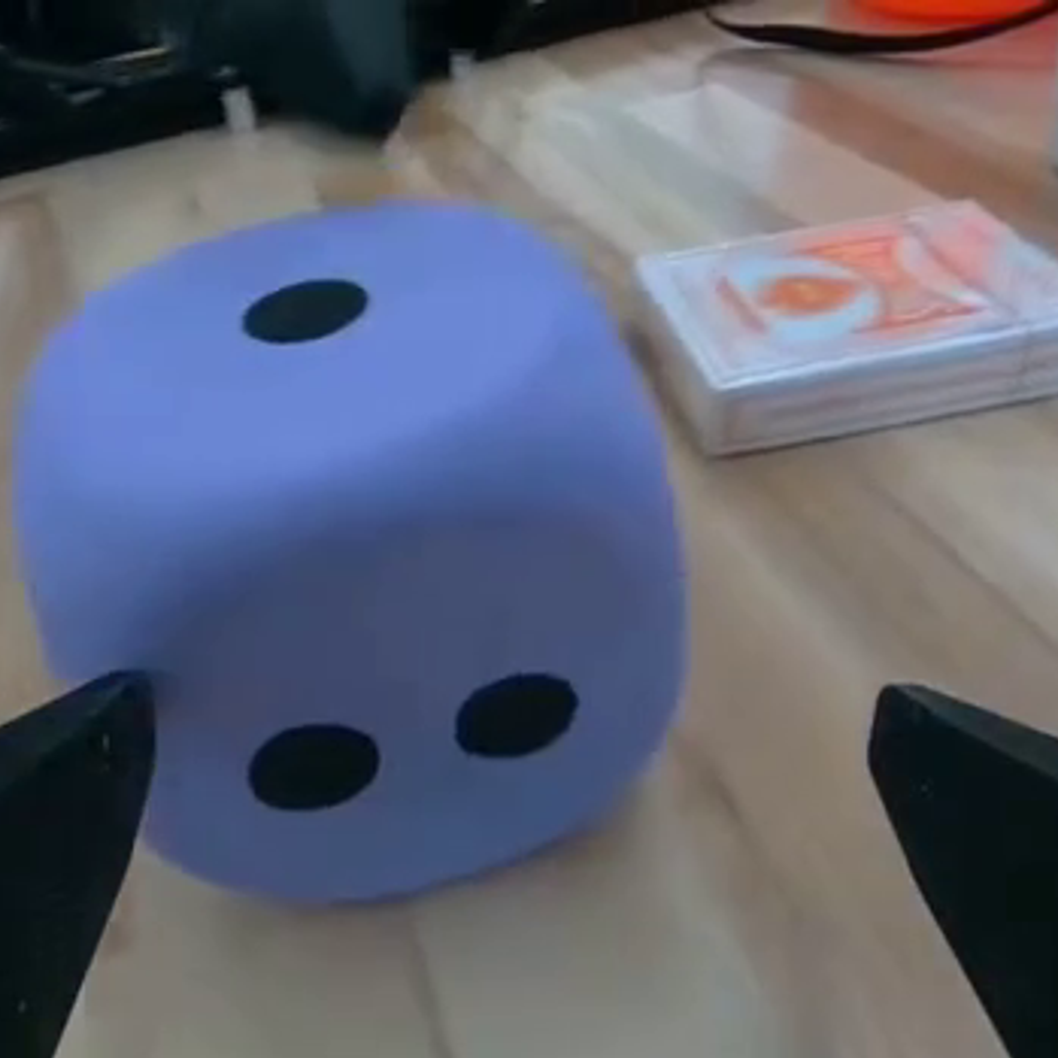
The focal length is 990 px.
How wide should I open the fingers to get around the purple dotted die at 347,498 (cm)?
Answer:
7.6 centimeters.
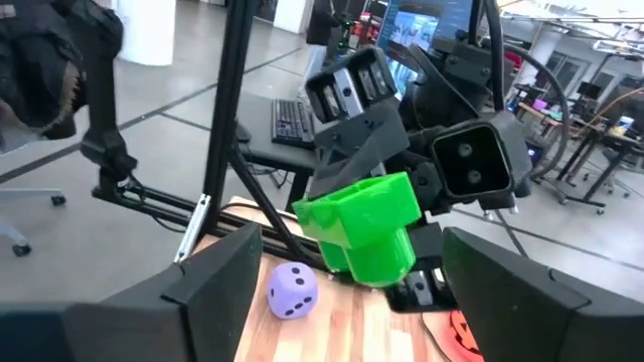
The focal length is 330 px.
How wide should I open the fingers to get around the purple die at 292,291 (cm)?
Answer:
9.5 centimeters.
